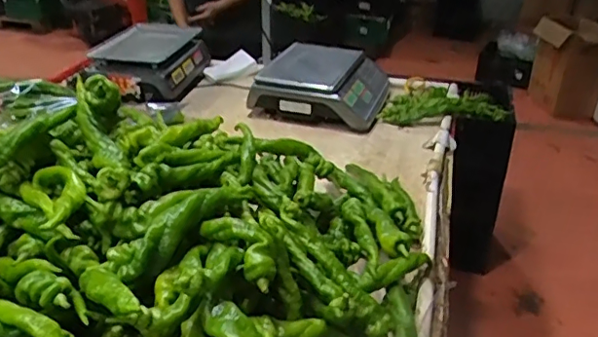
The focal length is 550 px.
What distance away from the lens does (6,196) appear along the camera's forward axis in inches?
30.46

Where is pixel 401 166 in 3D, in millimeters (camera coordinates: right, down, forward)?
(245, -6, 1308)

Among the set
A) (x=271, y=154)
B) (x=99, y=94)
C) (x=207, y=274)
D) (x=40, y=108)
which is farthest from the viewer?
(x=40, y=108)

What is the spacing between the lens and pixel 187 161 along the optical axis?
875mm

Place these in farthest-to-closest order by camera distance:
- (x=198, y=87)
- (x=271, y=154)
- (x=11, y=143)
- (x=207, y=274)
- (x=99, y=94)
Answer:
(x=198, y=87) > (x=271, y=154) > (x=99, y=94) > (x=11, y=143) > (x=207, y=274)

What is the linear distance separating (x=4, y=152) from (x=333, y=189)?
2.131 ft

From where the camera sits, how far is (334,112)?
1.507 m

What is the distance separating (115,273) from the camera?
0.651m

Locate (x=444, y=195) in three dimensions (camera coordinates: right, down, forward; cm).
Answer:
(31.8, 5.9, 120.1)

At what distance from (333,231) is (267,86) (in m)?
0.644

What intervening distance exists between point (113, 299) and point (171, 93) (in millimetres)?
1130

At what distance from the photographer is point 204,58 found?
1869 millimetres

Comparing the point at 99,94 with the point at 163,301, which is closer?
the point at 163,301

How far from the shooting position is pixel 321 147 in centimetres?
143.5

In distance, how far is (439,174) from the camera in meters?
1.240

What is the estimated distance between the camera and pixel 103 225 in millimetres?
717

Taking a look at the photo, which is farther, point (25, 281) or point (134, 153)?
point (134, 153)

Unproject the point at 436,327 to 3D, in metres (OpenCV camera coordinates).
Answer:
(0.209, 0.242, 0.834)

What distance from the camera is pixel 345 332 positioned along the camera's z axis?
2.437ft

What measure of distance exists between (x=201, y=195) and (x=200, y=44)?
1228 mm

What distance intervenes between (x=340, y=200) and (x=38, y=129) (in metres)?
0.595

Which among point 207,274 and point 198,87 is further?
point 198,87

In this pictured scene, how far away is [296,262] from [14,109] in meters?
1.077
